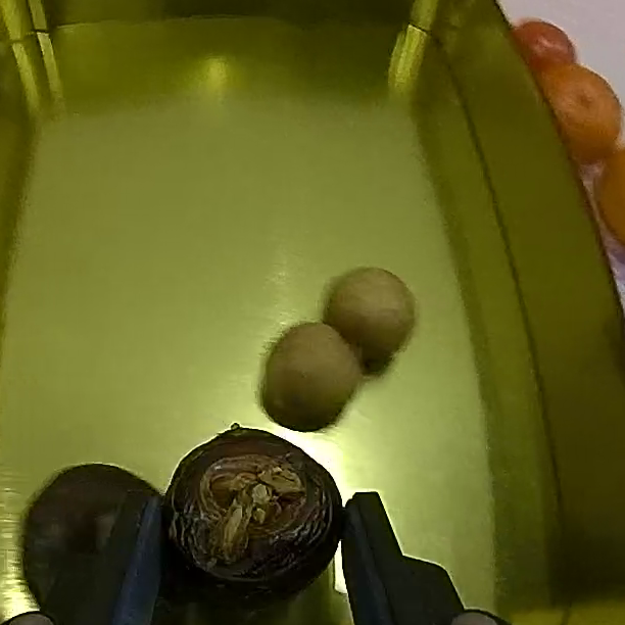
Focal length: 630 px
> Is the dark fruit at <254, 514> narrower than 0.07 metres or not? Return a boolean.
True
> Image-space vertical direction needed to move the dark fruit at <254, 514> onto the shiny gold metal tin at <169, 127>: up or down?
Up.
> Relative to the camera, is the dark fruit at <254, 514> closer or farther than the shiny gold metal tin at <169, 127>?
Closer.
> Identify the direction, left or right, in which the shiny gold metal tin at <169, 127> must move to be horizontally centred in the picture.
Right.
